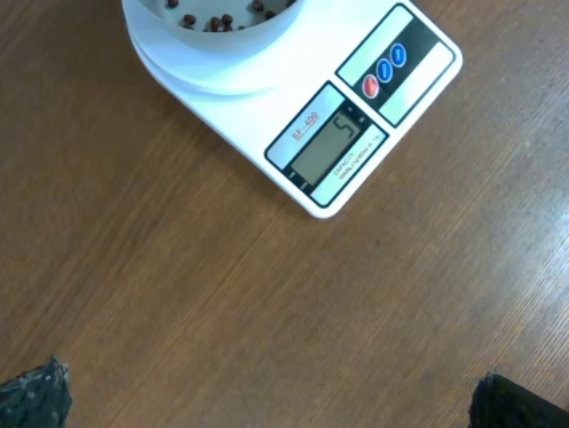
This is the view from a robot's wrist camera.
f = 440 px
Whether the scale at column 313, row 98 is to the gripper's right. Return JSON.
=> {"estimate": true}
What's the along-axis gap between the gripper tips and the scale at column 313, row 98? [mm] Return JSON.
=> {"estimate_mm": 231}
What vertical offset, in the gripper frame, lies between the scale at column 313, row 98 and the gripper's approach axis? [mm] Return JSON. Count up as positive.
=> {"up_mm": 31}
